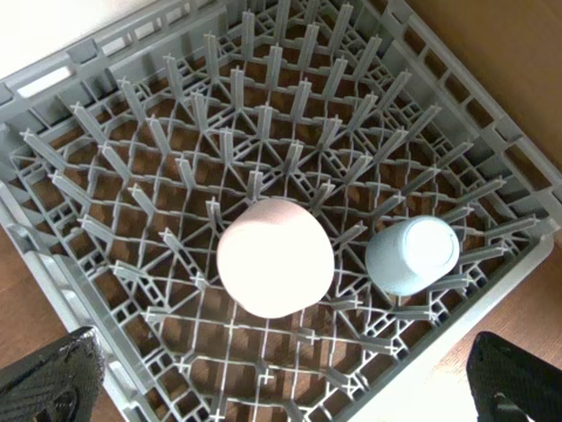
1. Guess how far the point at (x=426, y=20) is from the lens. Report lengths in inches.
18.2 inches
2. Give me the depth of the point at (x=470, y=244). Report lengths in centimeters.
48.1 centimeters
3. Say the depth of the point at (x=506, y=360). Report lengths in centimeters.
7.9 centimeters
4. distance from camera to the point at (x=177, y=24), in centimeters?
45.9 centimeters
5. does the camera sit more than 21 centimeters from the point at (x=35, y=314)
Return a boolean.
True
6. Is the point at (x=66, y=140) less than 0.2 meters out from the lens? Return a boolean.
False
